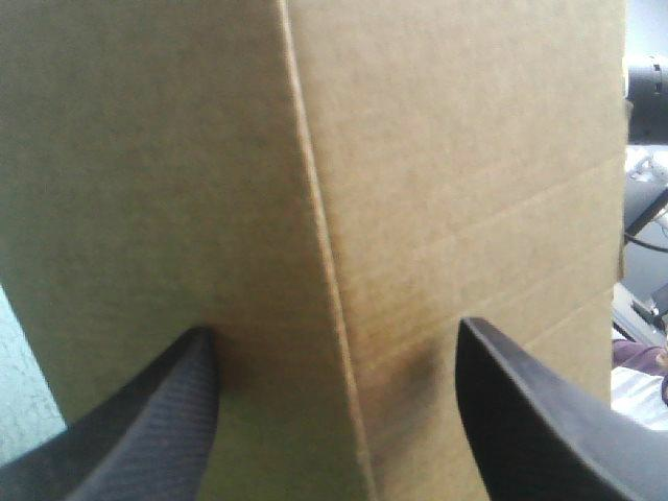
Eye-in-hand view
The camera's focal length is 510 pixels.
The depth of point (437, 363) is 128 mm.
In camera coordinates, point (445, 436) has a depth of 133 mm.
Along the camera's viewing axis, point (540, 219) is 155 mm out.
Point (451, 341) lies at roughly 131 mm from the camera.
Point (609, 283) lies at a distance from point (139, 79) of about 175 mm.
